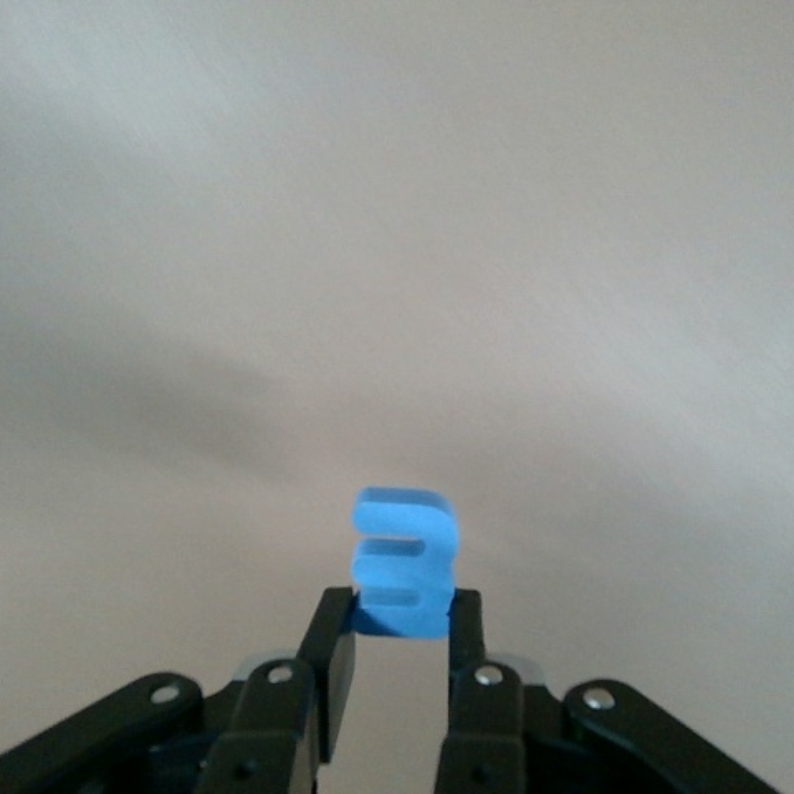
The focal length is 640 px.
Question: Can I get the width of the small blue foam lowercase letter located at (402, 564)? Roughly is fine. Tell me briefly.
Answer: Roughly 24 mm.

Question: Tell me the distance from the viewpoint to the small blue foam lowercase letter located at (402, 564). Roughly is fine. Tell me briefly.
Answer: I'd say 147 mm.

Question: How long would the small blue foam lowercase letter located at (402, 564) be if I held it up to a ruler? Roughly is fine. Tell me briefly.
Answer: I'd say 35 mm.

